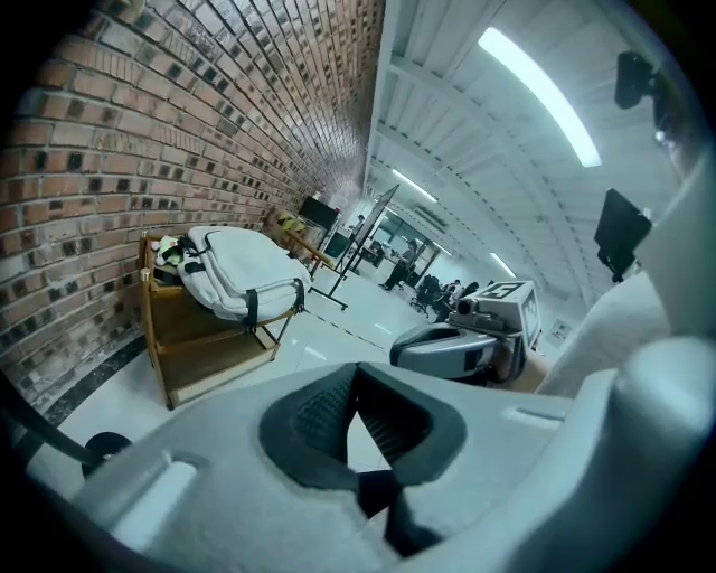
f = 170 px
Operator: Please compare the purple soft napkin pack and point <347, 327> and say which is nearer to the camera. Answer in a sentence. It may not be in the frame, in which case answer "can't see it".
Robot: can't see it
Operator: Check whether the camera can see a backpack.
Robot: yes
